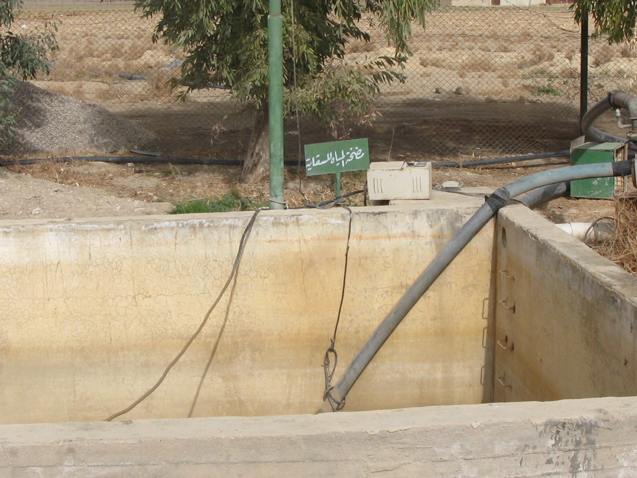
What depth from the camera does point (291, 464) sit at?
379 centimetres

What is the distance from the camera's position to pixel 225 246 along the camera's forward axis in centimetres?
680

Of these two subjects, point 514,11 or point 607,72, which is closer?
point 607,72

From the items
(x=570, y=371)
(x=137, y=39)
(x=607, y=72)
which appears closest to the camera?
(x=570, y=371)

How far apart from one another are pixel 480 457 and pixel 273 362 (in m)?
3.46

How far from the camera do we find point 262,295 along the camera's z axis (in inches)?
274

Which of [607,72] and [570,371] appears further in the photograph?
[607,72]

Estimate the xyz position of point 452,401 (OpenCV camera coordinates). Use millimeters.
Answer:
(940, 1135, 7305)

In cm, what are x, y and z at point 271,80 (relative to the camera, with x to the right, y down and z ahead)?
(-36, -123, 786)

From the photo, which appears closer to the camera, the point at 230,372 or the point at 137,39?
the point at 230,372

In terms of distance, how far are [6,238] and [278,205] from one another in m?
2.00

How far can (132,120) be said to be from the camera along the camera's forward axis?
15.0 metres

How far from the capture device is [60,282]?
674 centimetres

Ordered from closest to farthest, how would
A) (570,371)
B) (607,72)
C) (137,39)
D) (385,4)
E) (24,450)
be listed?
(24,450) < (570,371) < (385,4) < (607,72) < (137,39)

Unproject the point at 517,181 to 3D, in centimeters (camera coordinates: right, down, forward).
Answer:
(132, -38, 675)

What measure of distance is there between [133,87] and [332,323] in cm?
1414

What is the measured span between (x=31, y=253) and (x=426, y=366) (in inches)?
110

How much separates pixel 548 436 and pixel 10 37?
8.76 m

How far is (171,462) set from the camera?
148 inches

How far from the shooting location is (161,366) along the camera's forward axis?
709 cm

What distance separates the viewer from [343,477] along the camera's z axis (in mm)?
3825

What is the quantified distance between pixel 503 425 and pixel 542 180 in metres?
3.18

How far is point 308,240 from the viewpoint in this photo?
6.85 metres
